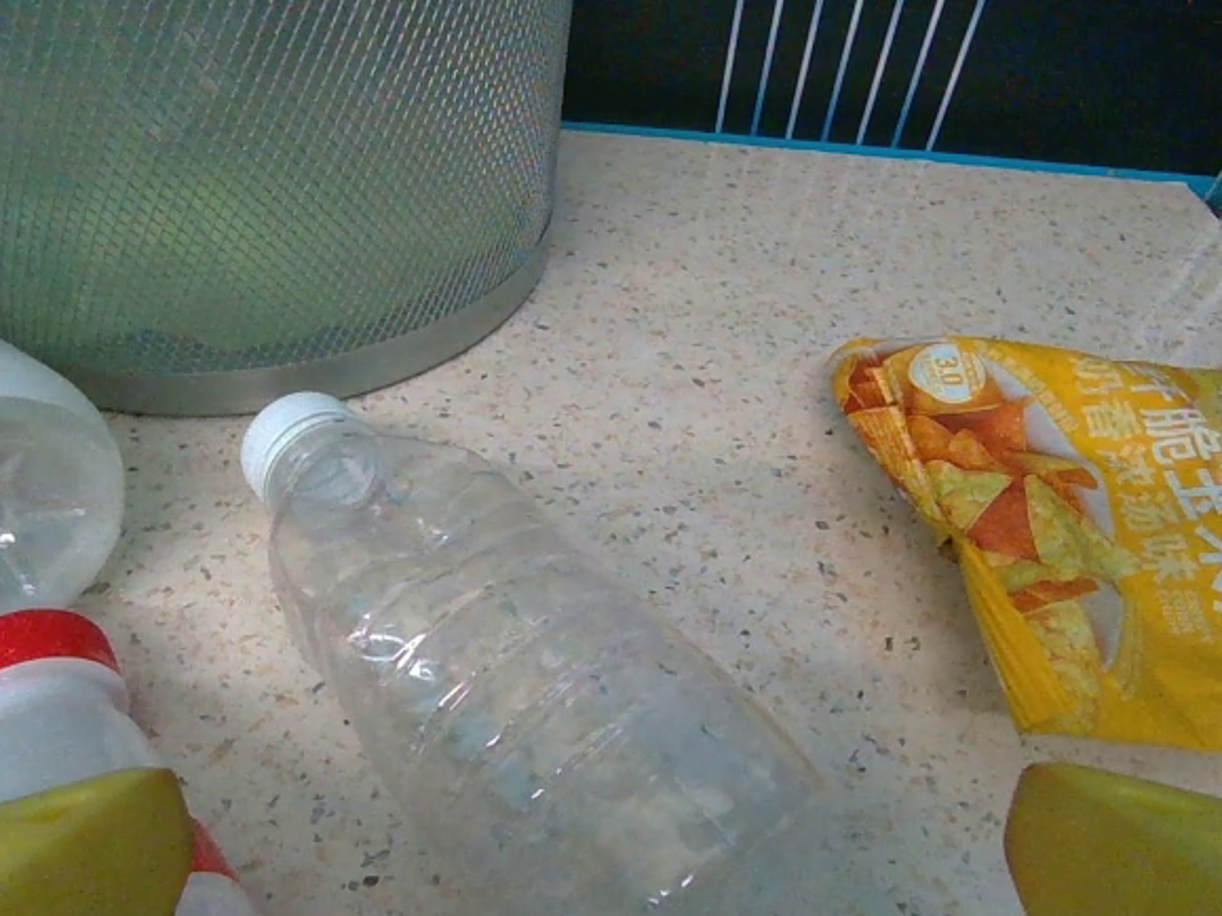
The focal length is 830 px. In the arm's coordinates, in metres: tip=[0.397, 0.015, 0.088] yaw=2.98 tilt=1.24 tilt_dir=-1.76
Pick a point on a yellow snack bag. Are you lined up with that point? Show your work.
Yellow snack bag: pixel (1083, 480)
Spot straight below the gripper: (579, 908)
Error right in the image ≈ 0.130 m
Error up in the image ≈ 0.111 m
Image right, in the arm's axes = (cos(yaw), sin(yaw)) = (cos(2.98), sin(2.98)) = (-0.987, 0.161)
Image up, in the arm's axes = (-sin(yaw), cos(yaw)) = (-0.161, -0.987)
Move = error right × image right + error up × image up = 0.130 × (-0.987, 0.161) + 0.111 × (-0.161, -0.987) = (-0.146, -0.089) m
Target = tip + move = (0.397, 0.015) + (-0.146, -0.089) = (0.251, -0.074) m
Distance to move = √((-0.146)² + (-0.089)²) = 0.171 m
Lined up (within 0.02 m)? 0.171 ≥ 0.02, so no
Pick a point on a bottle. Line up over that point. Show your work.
Bottle: pixel (28, 684)
Spot straight below the gripper: (579, 908)
Error right in the image ≈ -0.101 m
Error up in the image ≈ 0.041 m
Image right, in the arm's axes = (cos(yaw), sin(yaw)) = (cos(2.98), sin(2.98)) = (-0.987, 0.161)
Image up, in the arm's axes = (-sin(yaw), cos(yaw)) = (-0.161, -0.987)
Move = error right × image right + error up × image up = -0.101 × (-0.987, 0.161) + 0.041 × (-0.161, -0.987) = (0.093, -0.057) m
Target = tip + move = (0.397, 0.015) + (0.093, -0.057) = (0.490, -0.042) m
Distance to move = √(0.093² + (-0.057)²) = 0.109 m
Lined up before moving (within 0.02 m)? 0.109 ≥ 0.02, so no
